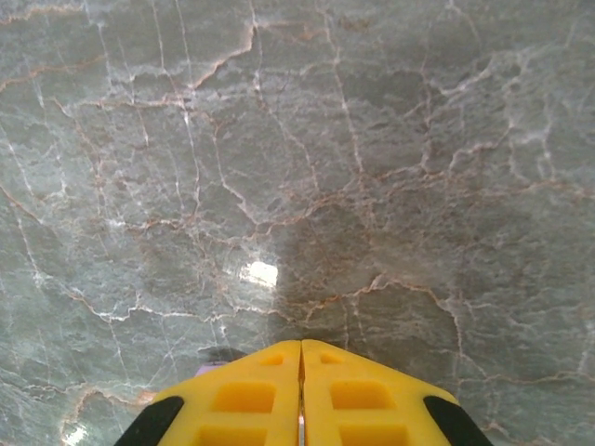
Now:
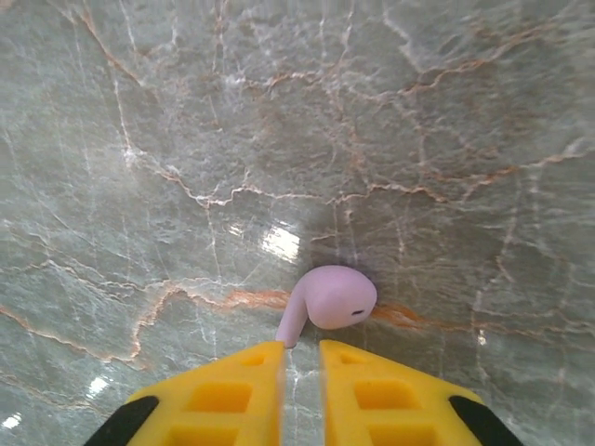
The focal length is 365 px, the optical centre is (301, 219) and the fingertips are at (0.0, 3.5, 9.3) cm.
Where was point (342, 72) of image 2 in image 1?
[198, 220]
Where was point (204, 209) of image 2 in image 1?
[108, 324]
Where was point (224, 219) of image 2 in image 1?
[125, 332]
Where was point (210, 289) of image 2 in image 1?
[122, 390]
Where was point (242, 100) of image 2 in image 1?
[125, 239]
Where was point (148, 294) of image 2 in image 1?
[69, 395]
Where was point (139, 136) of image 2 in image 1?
[45, 263]
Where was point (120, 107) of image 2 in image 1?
[25, 239]
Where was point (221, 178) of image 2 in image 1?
[118, 299]
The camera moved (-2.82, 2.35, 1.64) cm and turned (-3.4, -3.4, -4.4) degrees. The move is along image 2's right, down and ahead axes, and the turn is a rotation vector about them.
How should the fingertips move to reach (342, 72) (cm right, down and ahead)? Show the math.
In image 1: (198, 220)
Lens distortion: small
Corrected for the turn = (198, 220) rotated by (3.4, 3.4, 4.4) degrees = (222, 191)
Disparity in x = 222 - 342 = -120 px
Pixels from centre = 222 - 301 = -79 px
Depth = (focal length * move right - pixels from centre * move ahead) / disparity = (365 * (-2.82) - (-79) * 1.64) / (-120) = (-1029.3 - (-129.56)) / (-120) = -899.74 / (-120) = 7.5 cm
Right of the camera = (x - centre x) * depth / focal length = (342 - 301) * 7.5 / 365 = 0.8 cm
Down from the camera = (y - centre y) * depth / focal length = (72 - 219) * 7.5 / 365 = -3.0 cm
Offset = (right, down, depth) - fingertips = (0.8, -3.0, 7.5) - (0.0, 3.5, 9.3) = (0.8, -6.5, -1.8) cm
Between the fingers? no
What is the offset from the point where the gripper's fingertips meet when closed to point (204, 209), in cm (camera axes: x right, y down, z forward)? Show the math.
In image 1: (108, 324)
Lens distortion: small
Corrected for the turn = (108, 324) rotated by (3.4, 3.4, 4.4) degrees = (131, 285)
Disparity in y = 285 - 209 = 76 px
Pixels from centre = 285 - 219 = 66 px
Depth = (focal length * move down - pixels from centre * move ahead) / disparity = (365 * 2.35 - 66 * 1.64) / 76 = (857.75 - 108.24) / 76 = 749.51 / 76 = 9.9 cm
Right of the camera = (x - centre x) * depth / focal length = (204 - 301) * 9.9 / 365 = -2.6 cm
Down from the camera = (y - centre y) * depth / focal length = (209 - 219) * 9.9 / 365 = -0.3 cm
Offset = (right, down, depth) - fingertips = (-2.6, -0.3, 9.9) - (0.0, 3.5, 9.3) = (-2.6, -3.8, 0.6) cm
Between the fingers? no
